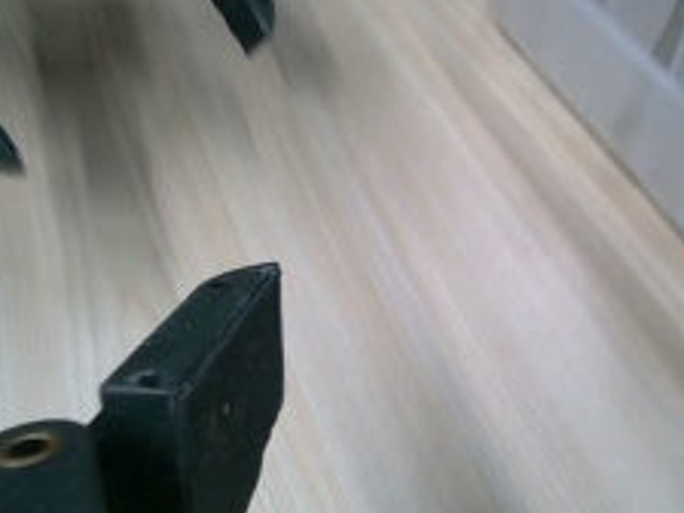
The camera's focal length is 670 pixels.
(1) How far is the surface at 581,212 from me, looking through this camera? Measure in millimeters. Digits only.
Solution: 201
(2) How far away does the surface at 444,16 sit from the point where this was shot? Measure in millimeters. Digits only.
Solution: 264
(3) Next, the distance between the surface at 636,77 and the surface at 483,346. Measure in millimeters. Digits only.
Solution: 84
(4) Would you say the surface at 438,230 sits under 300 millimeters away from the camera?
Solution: yes
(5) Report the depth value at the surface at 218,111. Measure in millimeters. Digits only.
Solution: 252
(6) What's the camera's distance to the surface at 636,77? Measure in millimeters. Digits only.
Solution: 170
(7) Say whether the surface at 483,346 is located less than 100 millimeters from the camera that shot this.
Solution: no
